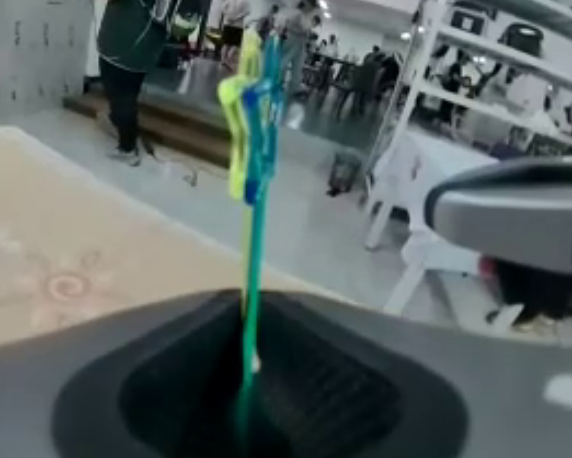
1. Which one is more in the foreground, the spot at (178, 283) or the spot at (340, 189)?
the spot at (178, 283)
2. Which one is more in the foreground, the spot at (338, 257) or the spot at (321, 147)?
the spot at (338, 257)
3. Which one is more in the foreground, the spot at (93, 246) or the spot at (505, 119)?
the spot at (93, 246)
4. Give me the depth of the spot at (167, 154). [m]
2.29 m
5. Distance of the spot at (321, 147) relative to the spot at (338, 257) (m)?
1.26 m
